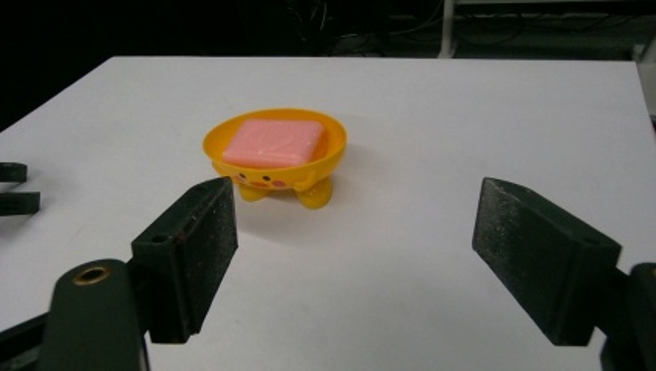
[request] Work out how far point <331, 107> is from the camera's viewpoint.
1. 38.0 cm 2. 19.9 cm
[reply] 1
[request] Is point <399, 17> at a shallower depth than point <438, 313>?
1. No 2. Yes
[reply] 1
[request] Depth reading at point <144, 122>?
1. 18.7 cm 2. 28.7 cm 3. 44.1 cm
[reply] 3
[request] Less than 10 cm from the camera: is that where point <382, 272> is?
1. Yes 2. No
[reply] 2
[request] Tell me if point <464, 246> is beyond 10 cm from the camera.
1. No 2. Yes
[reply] 2
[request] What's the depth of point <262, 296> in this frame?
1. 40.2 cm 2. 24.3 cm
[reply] 2
